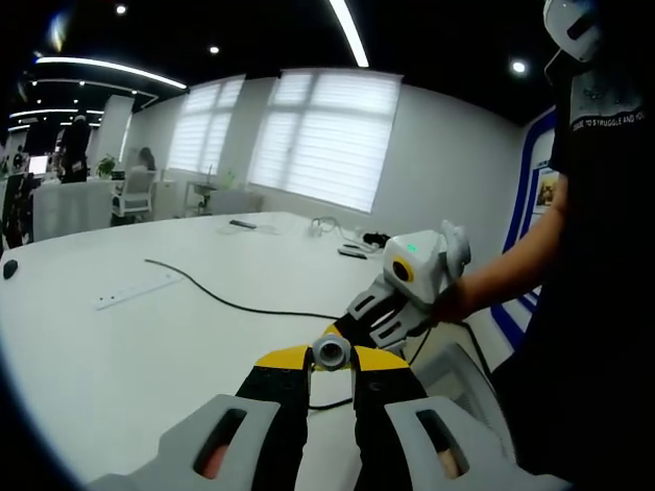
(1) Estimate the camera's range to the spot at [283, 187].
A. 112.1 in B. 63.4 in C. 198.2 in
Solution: A. 112.1 in
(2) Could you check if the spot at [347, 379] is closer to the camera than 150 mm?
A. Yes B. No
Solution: B. No
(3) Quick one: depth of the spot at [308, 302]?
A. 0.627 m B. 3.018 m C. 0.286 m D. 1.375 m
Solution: A. 0.627 m
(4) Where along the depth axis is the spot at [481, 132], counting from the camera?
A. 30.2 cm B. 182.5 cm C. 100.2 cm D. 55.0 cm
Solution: B. 182.5 cm
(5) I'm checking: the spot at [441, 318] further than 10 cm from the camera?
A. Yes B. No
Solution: A. Yes
